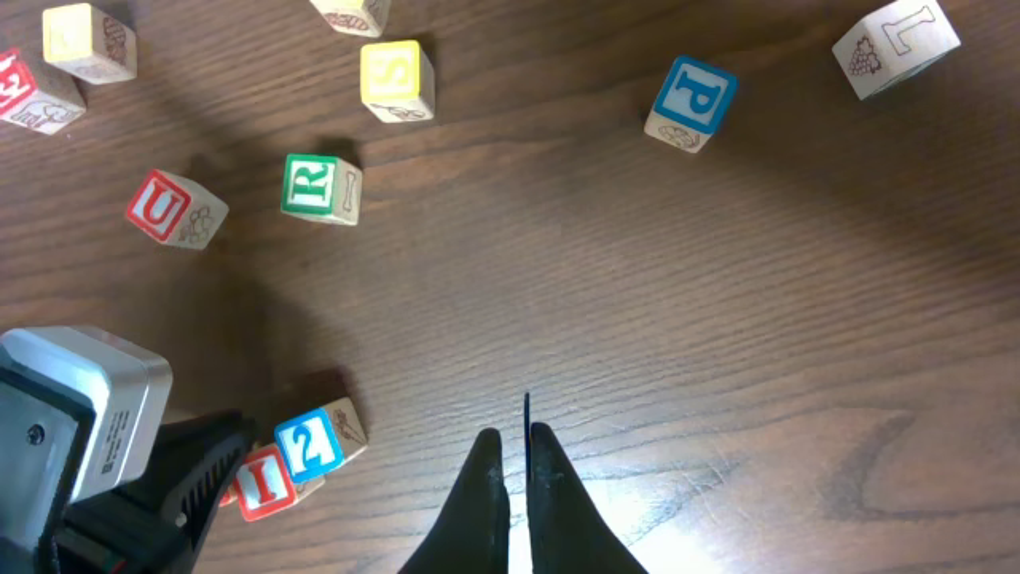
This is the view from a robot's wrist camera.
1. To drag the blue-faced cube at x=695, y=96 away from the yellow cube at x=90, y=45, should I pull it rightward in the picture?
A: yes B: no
A
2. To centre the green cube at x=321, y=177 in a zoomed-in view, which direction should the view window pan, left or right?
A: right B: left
B
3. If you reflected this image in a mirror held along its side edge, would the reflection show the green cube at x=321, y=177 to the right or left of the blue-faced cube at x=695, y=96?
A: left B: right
B
